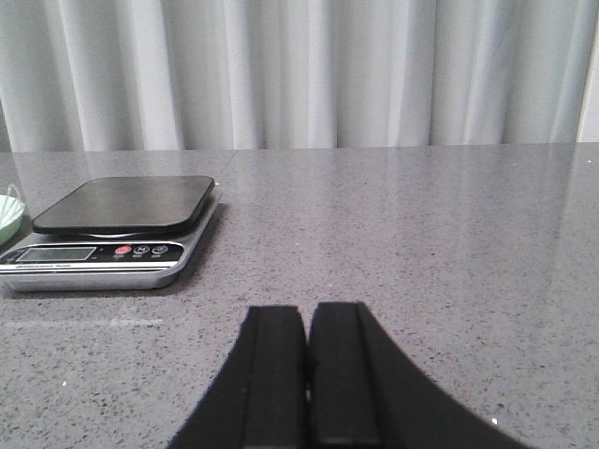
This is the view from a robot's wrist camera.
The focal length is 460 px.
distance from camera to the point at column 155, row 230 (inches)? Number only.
15.0
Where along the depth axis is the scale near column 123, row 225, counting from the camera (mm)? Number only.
382
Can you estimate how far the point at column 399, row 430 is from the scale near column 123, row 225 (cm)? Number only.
35.4
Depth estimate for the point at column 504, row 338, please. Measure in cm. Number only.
28.7
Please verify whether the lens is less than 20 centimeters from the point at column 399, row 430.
Yep.
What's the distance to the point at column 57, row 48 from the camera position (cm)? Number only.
77.2
